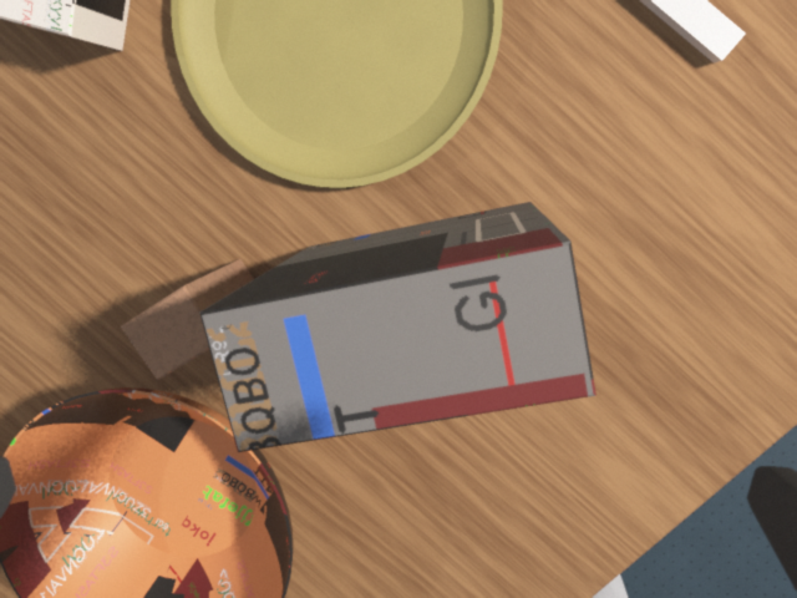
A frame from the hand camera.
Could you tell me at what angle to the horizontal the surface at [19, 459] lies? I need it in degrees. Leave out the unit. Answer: 70
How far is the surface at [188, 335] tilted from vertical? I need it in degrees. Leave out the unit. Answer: 90
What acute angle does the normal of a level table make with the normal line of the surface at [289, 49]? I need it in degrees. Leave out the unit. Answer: 0
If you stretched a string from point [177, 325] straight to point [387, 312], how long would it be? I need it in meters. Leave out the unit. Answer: 0.109
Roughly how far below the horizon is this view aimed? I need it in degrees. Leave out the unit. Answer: 76
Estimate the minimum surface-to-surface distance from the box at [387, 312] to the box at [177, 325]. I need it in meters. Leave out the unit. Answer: 0.024
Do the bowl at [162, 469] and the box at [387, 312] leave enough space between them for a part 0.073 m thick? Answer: no
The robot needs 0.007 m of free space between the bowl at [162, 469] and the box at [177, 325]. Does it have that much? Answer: yes
